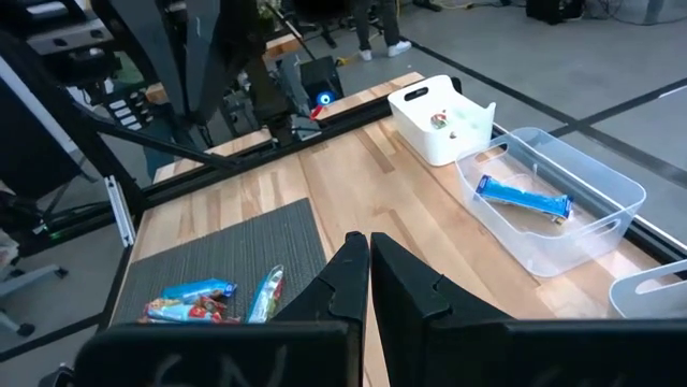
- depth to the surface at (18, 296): 2.09 m
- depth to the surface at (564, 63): 2.49 m
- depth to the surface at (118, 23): 0.17 m
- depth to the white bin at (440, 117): 0.72 m
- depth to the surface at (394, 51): 3.55 m
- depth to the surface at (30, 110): 2.86 m
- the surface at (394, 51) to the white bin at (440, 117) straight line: 3.12 m
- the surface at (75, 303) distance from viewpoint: 1.90 m
